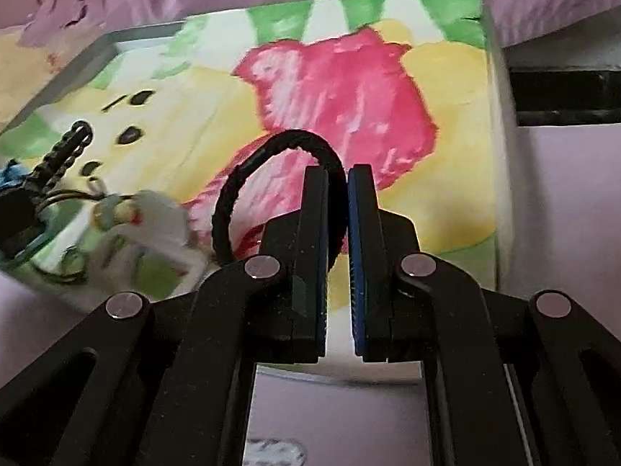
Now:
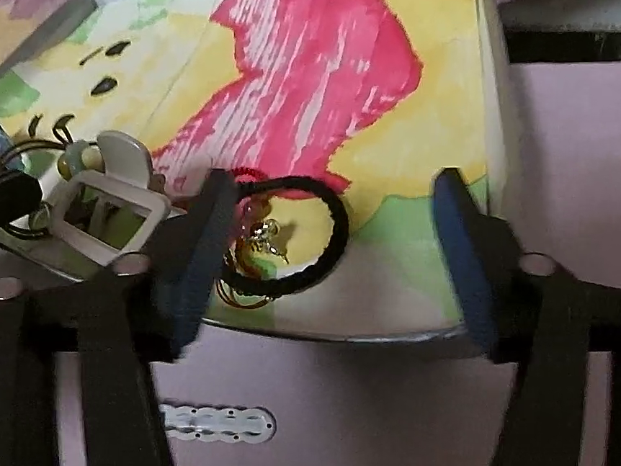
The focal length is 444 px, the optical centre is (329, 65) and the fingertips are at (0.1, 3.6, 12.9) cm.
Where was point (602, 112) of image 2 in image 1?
[603, 172]
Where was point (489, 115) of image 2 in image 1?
[499, 177]
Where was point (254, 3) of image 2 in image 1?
[276, 60]
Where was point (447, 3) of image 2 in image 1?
[460, 67]
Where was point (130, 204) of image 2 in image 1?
[167, 259]
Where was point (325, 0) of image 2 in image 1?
[344, 60]
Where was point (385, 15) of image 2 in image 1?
[402, 77]
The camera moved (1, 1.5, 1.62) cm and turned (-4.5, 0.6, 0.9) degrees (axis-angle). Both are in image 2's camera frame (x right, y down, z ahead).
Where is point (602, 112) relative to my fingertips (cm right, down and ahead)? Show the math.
Match in image 1: (603, 172)
Lens distortion: too large to triangulate
Depth: about 17.8 cm
Right of the camera: about 12.8 cm
Down from the camera: about 2.2 cm
Offset = (right, down, depth) - fingertips = (12.8, 2.2, 17.8) - (0.1, 3.6, 12.9) = (12.7, -1.4, 4.9) cm
Between the fingers? no
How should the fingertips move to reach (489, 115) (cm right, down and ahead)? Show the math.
Match in image 1: (499, 177)
Lens distortion: too large to triangulate
Depth: about 18.2 cm
Right of the camera: about 6.9 cm
Down from the camera: about 2.2 cm
Offset = (right, down, depth) - fingertips = (6.9, 2.2, 18.2) - (0.1, 3.6, 12.9) = (6.8, -1.4, 5.3) cm
Between the fingers? no
